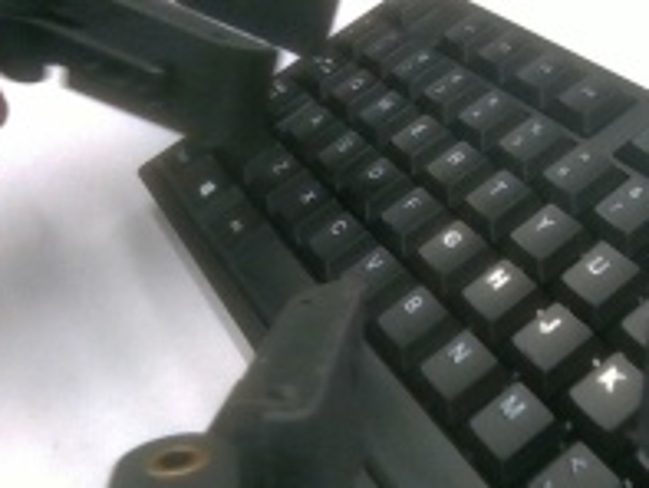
Operator: Tell me if the surface at (634, 446) is farther away than the surface at (634, 229).
Robot: No
Operator: Please give distance of the surface at (466, 41) from the surface at (555, 192).
Robot: 7.7cm
Operator: Which one is more distant from the lens: the surface at (555, 192) or the surface at (466, 41)?
Robot: The surface at (466, 41)
Operator: The surface at (271, 150): less than 40cm from camera?
Robot: Yes
Operator: Range to the surface at (439, 219)?
Robot: 18.7cm
Operator: Give me the range from the camera to the surface at (189, 344).
Robot: 21.8cm
